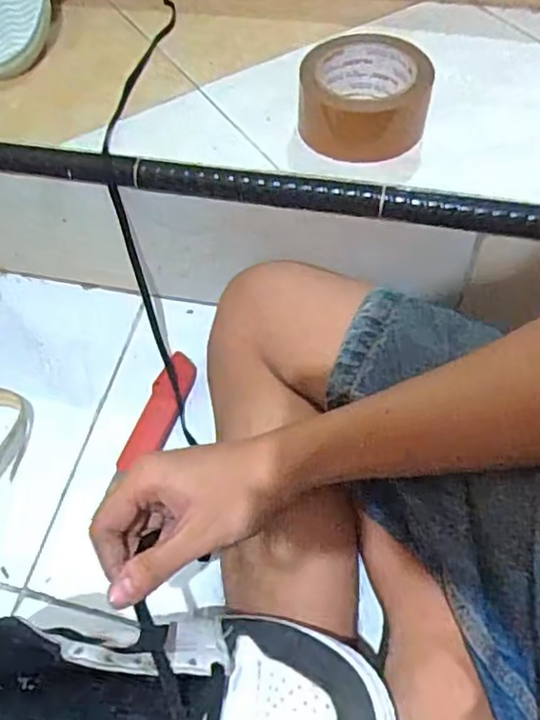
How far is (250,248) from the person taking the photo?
1.776ft

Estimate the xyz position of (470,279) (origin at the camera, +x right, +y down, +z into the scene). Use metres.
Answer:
(0.159, -0.064, 0.506)

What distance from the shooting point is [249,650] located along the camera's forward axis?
37.9 centimetres

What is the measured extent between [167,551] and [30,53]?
481 mm

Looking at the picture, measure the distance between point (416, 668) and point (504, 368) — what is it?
0.613 feet

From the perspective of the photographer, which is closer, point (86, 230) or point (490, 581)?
point (490, 581)

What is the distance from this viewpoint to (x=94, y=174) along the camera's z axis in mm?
517

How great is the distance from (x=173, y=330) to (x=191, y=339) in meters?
0.02

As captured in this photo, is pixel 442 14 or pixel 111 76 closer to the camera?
pixel 111 76

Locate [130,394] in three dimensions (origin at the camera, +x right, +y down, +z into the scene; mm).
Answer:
(-128, 31, 575)

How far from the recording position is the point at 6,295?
0.64m

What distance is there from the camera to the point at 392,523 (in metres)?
0.42

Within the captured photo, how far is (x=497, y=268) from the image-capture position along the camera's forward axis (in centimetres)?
49.5

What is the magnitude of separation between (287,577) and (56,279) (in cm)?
39.4

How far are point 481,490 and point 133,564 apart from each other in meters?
0.21

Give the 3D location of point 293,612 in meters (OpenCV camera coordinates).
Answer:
(0.015, 0.162, 0.417)

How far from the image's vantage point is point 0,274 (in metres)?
0.66

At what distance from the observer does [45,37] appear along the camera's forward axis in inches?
23.27

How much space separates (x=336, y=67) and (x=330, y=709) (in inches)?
18.08

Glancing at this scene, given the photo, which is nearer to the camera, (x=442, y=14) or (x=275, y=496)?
(x=275, y=496)

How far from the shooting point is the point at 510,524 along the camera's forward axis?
0.39m

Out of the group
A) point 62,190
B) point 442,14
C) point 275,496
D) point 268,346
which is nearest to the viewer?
point 275,496

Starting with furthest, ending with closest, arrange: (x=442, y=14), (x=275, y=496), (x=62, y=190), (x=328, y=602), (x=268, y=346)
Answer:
1. (x=442, y=14)
2. (x=62, y=190)
3. (x=268, y=346)
4. (x=328, y=602)
5. (x=275, y=496)
